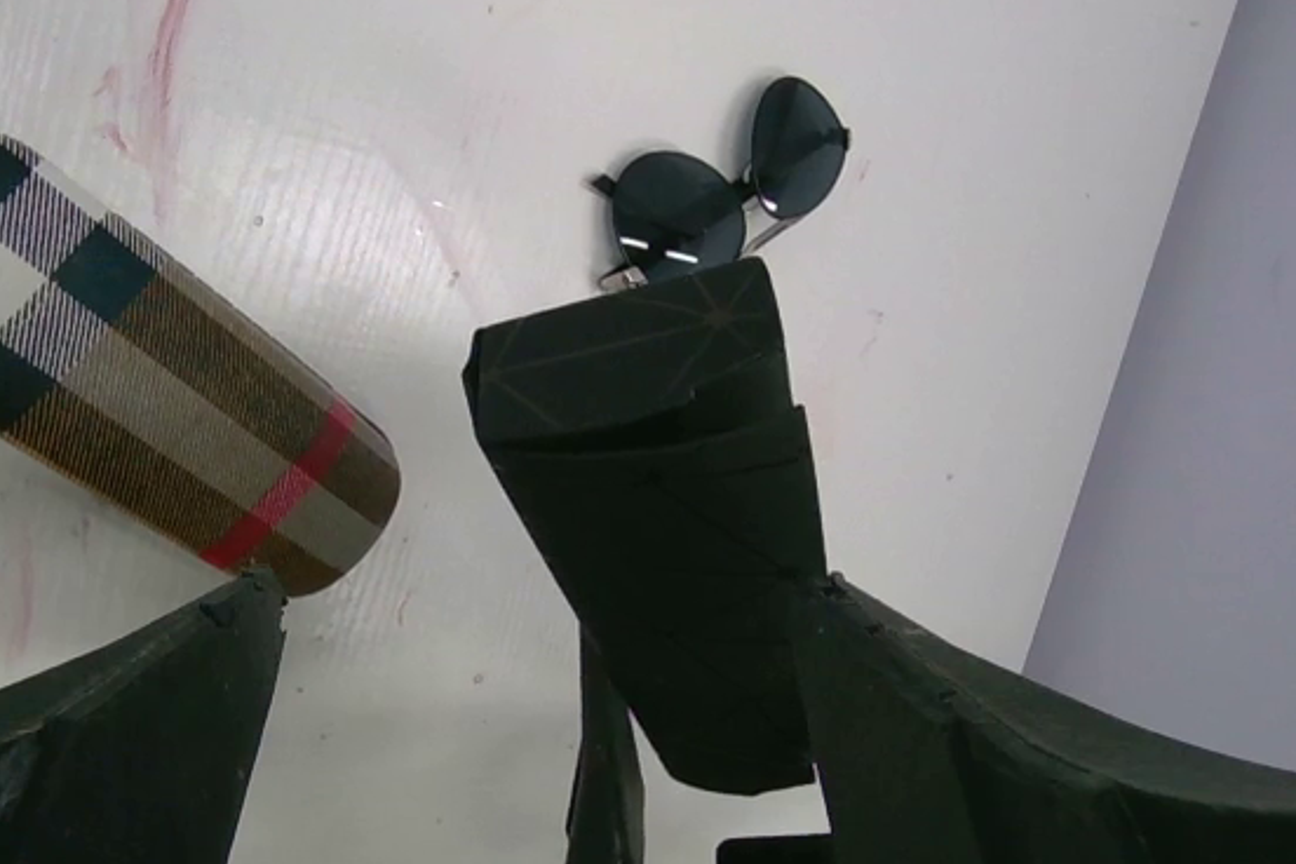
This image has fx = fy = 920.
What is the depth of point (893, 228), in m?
0.482
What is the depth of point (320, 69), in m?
0.276
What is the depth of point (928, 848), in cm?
9.5
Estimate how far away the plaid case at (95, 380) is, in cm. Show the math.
Actual size ≈ 5.9 cm
Edge pixels: (44, 462), (172, 259)
Size in pixels = √((172 − 44)² + (462 − 259)²) = 240 px
Depth = focal length × actual size / size in pixels = 920 × 5.9 / 240 = 22.6 cm
